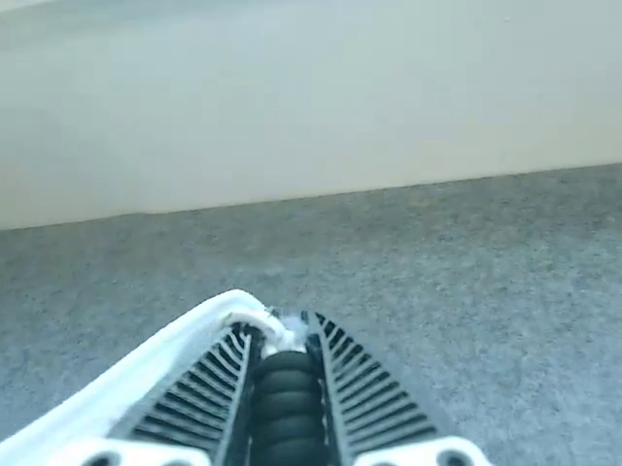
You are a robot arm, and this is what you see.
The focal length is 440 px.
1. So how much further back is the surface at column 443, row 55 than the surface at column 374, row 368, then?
The surface at column 443, row 55 is farther by 33.1 cm.
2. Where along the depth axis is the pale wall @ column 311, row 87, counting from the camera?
44.8 cm or so.
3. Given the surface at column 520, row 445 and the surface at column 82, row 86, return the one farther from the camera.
I think the surface at column 82, row 86.
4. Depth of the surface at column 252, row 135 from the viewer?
Maybe 47.9 cm.
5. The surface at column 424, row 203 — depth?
Roughly 46.7 cm from the viewpoint.
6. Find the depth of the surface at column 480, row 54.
About 43.0 cm from the camera.
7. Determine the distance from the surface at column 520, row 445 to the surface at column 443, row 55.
About 34.5 cm, straight-line.
